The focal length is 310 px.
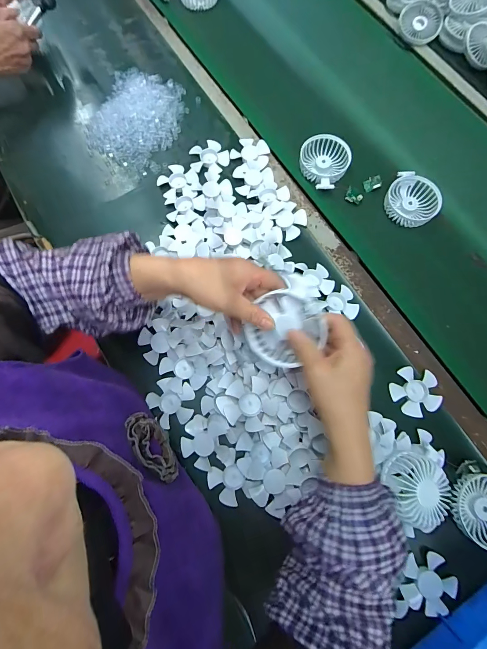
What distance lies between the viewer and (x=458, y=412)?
0.462 meters

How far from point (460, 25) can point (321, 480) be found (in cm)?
94.3

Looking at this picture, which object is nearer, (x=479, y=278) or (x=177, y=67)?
(x=479, y=278)

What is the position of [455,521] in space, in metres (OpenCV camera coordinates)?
(0.283, 0.264, 0.416)

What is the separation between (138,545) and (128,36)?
3.034 feet

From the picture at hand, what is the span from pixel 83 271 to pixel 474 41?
90.6 cm

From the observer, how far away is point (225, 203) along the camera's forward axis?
538 millimetres

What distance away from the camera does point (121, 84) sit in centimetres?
61.4

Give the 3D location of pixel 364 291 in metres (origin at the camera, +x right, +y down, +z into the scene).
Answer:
(0.200, -0.055, 0.516)

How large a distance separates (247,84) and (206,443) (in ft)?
2.544

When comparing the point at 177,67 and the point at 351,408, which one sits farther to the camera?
the point at 177,67

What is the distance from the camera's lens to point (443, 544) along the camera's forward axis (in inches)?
16.79

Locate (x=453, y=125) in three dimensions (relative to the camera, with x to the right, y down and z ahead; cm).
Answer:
(42.1, -40.0, 62.5)

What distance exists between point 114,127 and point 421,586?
872mm

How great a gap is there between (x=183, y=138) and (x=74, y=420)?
1.802 ft

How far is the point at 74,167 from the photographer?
1.929 feet

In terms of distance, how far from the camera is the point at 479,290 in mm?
533

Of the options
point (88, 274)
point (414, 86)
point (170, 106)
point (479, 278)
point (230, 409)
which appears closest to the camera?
point (88, 274)

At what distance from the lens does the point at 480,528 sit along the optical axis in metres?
0.412

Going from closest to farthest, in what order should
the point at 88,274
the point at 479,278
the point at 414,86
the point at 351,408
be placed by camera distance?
the point at 351,408
the point at 88,274
the point at 479,278
the point at 414,86

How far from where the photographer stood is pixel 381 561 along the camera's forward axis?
0.849ft

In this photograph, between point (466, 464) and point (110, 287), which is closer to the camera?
point (110, 287)

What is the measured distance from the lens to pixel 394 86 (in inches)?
26.63
